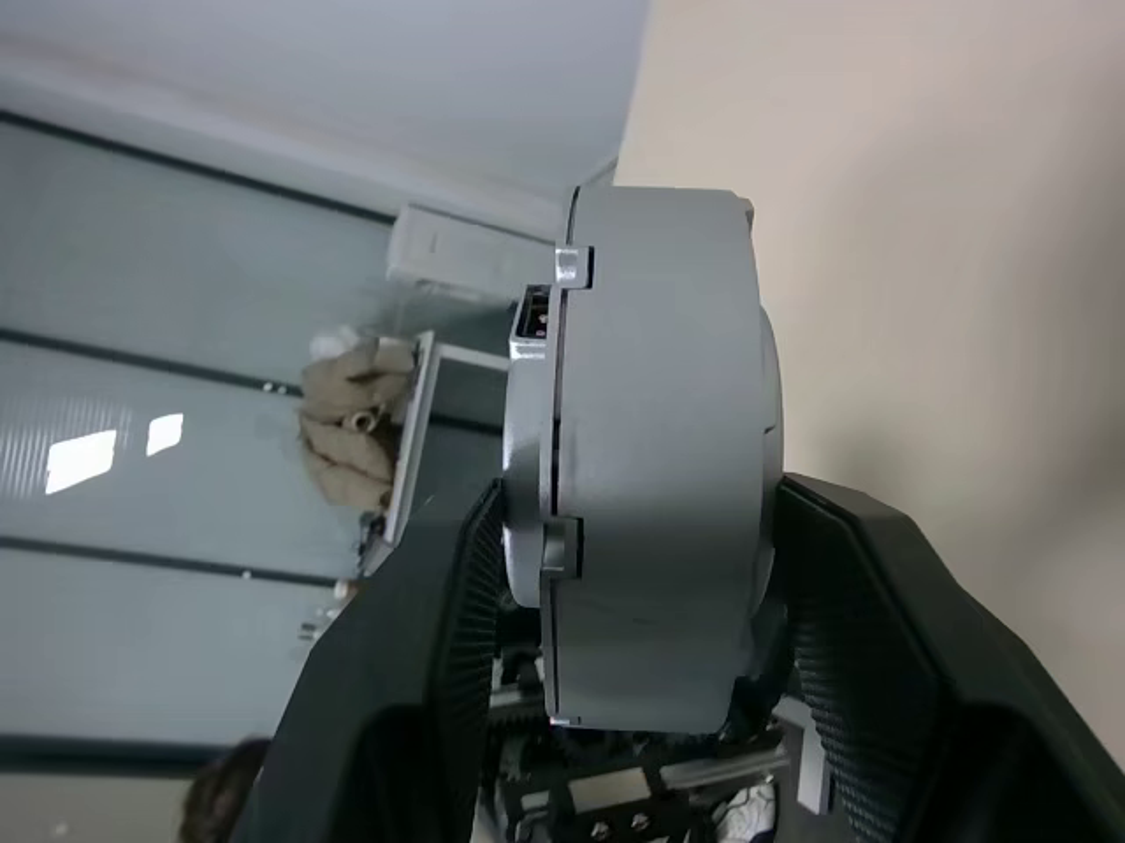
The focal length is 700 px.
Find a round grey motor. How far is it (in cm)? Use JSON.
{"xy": [642, 420], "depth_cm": 8.5}
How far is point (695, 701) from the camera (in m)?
0.100
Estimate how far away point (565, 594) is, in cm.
8.9
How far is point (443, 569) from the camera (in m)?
0.070
